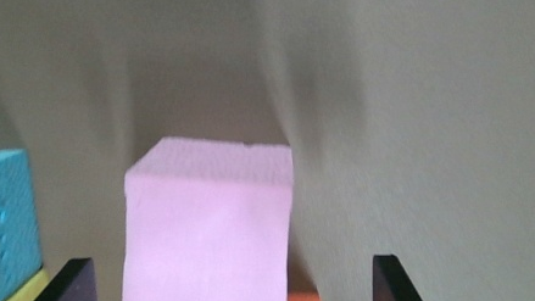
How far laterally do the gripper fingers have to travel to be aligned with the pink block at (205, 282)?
left: 0.011 m

